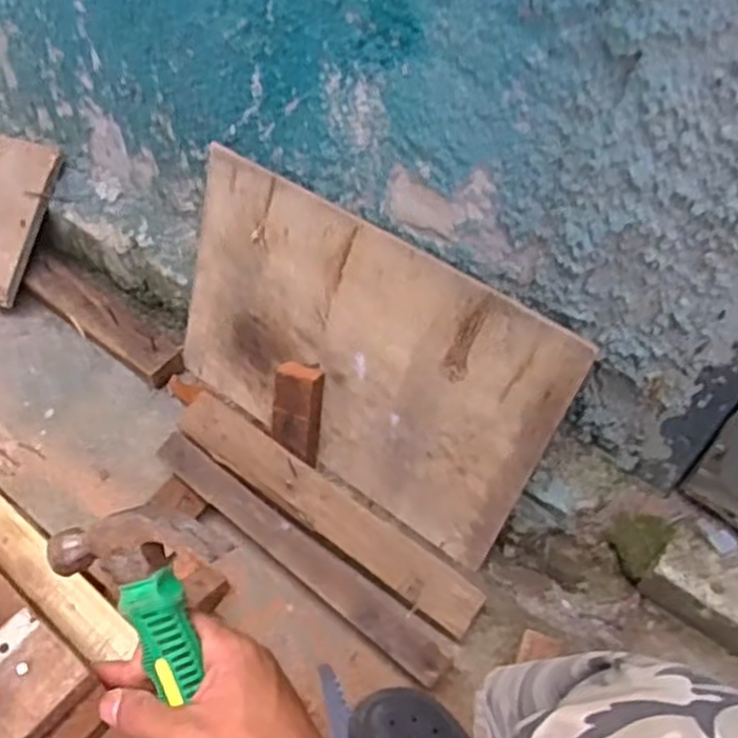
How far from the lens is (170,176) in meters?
1.079

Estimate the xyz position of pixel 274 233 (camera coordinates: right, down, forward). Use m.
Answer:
(-0.118, -0.160, 0.956)

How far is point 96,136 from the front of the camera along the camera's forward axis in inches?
44.61

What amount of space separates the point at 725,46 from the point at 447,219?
31.7cm

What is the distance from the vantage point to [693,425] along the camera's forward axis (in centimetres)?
81.2

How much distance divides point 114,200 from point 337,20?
0.567 meters

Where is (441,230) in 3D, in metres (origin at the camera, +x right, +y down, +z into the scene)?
(0.070, -0.139, 0.828)

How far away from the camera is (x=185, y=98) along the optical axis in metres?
0.939

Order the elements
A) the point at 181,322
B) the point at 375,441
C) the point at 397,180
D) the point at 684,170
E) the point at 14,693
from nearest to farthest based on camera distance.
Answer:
the point at 14,693 < the point at 684,170 < the point at 397,180 < the point at 375,441 < the point at 181,322

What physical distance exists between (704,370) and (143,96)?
2.347 feet

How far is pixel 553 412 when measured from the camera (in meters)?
0.841

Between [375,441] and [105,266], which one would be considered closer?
[375,441]

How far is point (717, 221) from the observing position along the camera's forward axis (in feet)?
2.047

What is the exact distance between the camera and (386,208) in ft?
2.803

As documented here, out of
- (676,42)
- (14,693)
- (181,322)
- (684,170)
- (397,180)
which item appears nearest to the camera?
(14,693)

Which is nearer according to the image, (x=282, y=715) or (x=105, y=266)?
(x=282, y=715)

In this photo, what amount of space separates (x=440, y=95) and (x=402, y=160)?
9.4 cm

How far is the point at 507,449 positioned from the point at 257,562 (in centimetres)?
33.5

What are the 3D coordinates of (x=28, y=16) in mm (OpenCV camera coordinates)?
(-442, -452, 1017)

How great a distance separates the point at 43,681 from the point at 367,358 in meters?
0.614

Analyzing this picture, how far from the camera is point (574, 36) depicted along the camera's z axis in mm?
598

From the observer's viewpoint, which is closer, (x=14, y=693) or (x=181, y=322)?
(x=14, y=693)

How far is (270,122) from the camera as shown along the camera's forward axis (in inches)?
34.48
